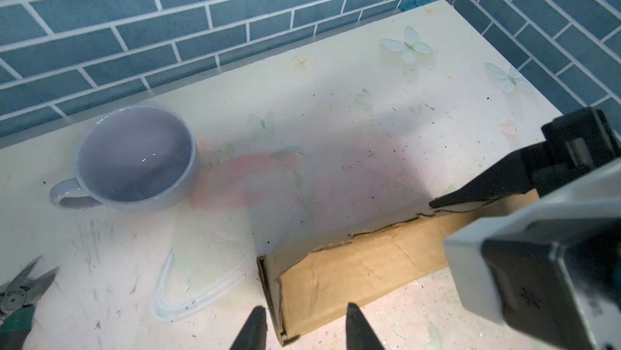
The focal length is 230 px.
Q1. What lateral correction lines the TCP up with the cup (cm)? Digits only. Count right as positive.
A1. -22.4

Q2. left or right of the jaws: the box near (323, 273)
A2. right

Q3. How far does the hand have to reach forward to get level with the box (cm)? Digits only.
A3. 4.5

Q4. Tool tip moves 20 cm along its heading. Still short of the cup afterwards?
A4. yes

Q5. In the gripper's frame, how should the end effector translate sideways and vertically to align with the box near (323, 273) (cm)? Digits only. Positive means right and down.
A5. 1.4, 2.7

